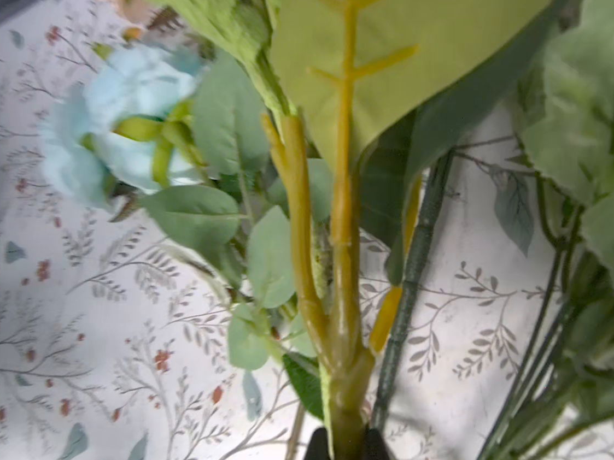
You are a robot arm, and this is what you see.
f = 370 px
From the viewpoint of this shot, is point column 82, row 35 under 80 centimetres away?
Yes
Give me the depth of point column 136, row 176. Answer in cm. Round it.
Close to 21 centimetres.
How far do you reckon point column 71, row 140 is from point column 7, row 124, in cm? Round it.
Roughly 21 centimetres.
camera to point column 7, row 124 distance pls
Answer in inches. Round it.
Depth: 15 inches.
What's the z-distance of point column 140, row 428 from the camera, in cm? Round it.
I'd say 24 centimetres.
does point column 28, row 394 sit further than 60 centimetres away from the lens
No
